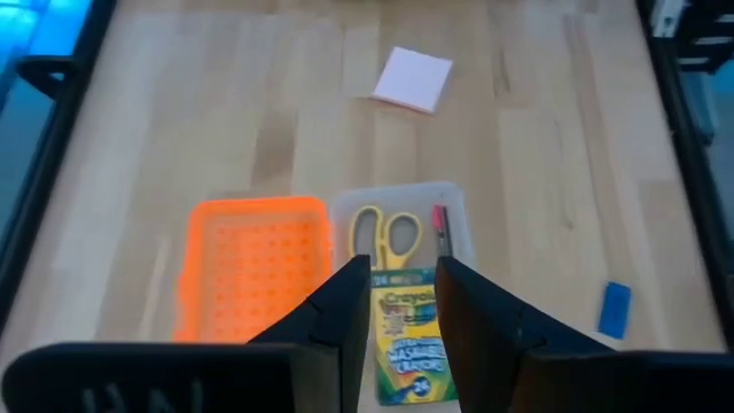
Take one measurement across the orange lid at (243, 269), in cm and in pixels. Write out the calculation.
Physical size ≈ 14.1 cm
Opposite edges: (181, 269), (330, 269)
Size in pixels = 330 − 181 = 149 px
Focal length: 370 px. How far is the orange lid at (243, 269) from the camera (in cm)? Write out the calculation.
Depth = focal length × physical size ÷ size in pixels = 370 × 14.1 ÷ 149 = 35.0 cm
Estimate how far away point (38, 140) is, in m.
0.448
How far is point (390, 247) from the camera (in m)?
0.376
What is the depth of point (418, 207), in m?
0.386
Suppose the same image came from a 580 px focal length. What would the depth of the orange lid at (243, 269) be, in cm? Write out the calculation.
Depth = focal length × physical size ÷ size in pixels = 580 × 14.1 ÷ 149 = 54.9 cm
